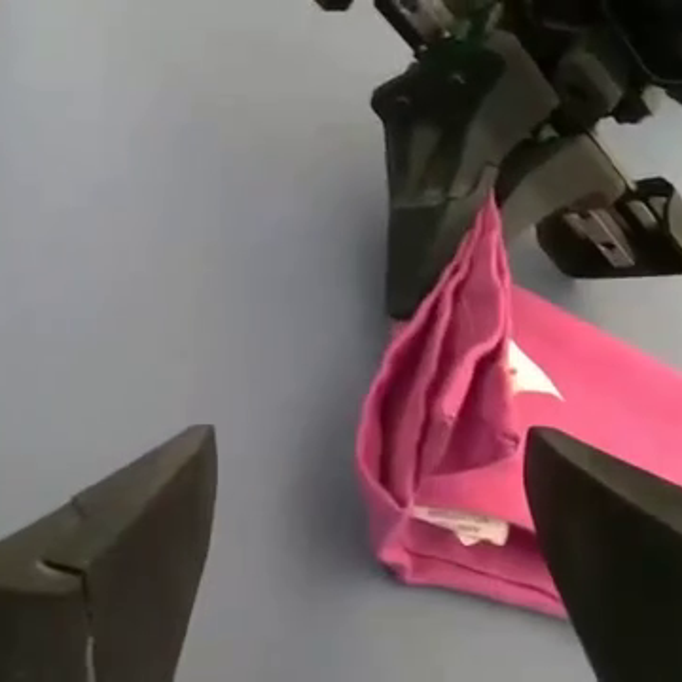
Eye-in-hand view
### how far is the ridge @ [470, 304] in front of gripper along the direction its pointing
0.067 m

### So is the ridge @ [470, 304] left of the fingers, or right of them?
right

